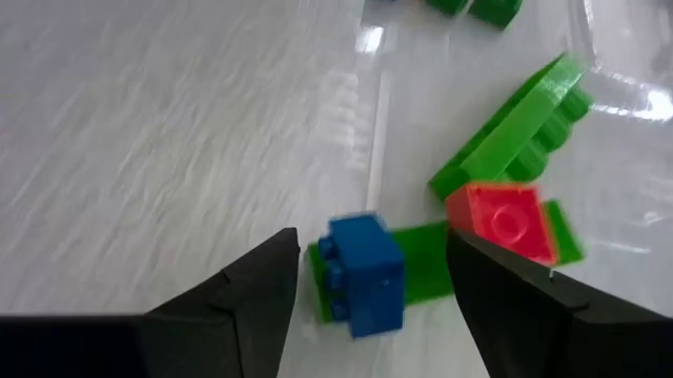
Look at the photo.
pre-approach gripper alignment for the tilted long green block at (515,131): Right by 8.9 centimeters / up by 1.9 centimeters
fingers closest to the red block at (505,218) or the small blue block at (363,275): The small blue block
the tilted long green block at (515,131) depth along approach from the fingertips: 9.2 centimeters
